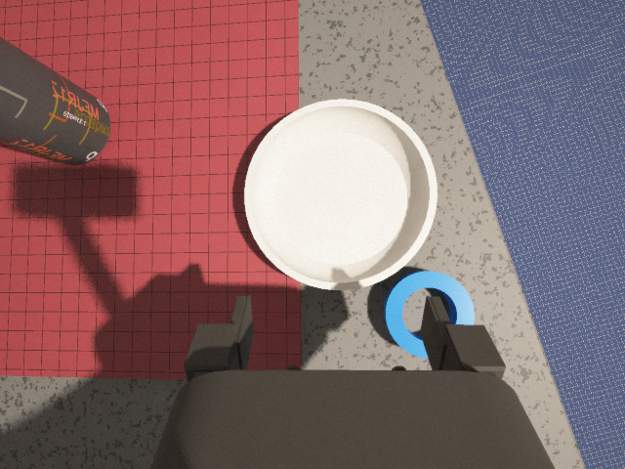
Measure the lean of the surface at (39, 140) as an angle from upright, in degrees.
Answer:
0
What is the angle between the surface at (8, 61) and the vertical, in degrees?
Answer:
0
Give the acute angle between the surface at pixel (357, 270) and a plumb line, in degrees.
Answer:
41
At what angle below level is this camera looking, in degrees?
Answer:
82
